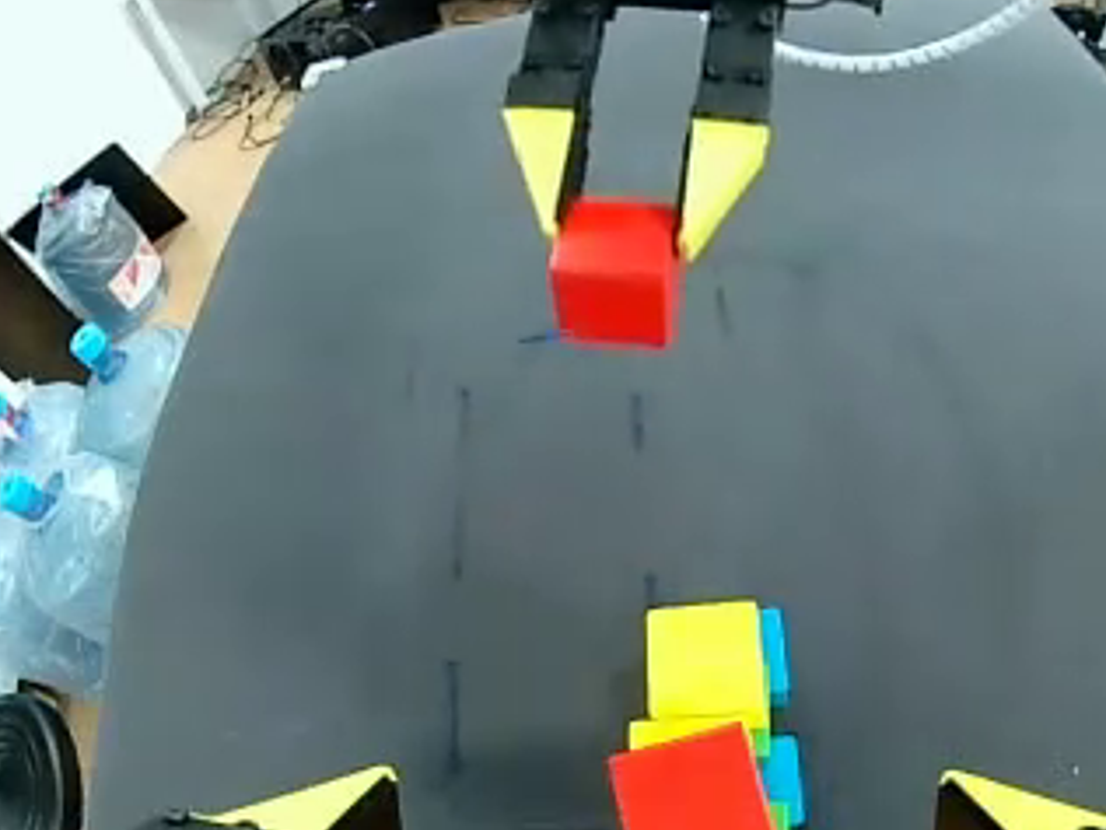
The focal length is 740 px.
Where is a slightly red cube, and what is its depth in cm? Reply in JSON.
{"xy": [617, 267], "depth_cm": 18.2}
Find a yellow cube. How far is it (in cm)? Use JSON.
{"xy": [705, 670], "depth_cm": 19.0}
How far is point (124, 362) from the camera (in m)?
0.973
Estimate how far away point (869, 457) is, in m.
0.311
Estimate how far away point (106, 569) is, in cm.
88.1
